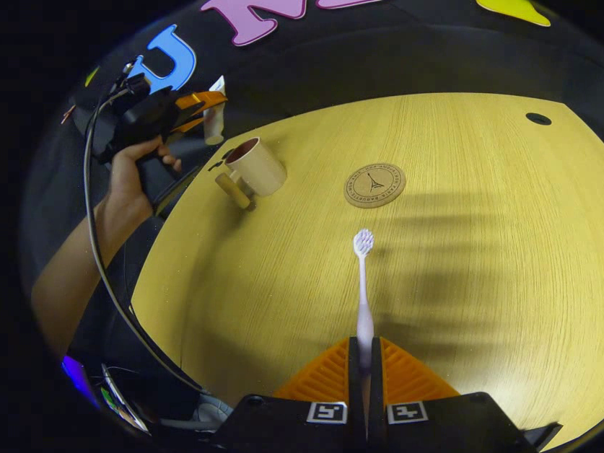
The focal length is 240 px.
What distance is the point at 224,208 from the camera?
0.480m

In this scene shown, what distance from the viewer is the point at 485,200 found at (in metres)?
0.209

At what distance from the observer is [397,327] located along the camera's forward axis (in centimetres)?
18.7

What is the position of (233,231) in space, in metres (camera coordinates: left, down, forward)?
(0.126, 0.010, 0.413)

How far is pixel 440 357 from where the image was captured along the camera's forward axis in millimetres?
148

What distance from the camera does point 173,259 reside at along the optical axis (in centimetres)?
49.1

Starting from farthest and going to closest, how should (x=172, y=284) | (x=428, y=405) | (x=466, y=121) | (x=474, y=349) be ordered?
(x=172, y=284), (x=466, y=121), (x=474, y=349), (x=428, y=405)

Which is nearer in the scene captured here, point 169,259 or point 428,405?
point 428,405

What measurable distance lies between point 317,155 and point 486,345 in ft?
1.384

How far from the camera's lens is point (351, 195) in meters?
0.317

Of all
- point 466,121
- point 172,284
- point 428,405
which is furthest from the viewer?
point 172,284

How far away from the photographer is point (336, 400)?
6.9cm

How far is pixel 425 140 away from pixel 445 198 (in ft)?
0.482

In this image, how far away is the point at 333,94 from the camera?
49.3 cm

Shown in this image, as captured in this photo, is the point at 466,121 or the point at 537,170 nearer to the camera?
the point at 537,170

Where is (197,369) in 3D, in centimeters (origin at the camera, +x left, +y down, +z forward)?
(18.8, 24.7, 27.8)

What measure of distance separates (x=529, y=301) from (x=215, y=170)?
2.493ft

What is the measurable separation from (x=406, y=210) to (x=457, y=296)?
13.1cm

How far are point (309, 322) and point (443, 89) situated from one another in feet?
1.899

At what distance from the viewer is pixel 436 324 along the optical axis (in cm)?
16.9

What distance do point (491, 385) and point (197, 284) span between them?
45.4 centimetres

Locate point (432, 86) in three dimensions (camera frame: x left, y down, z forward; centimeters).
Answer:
(-26.2, -37.1, 37.1)

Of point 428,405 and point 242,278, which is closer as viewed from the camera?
point 428,405
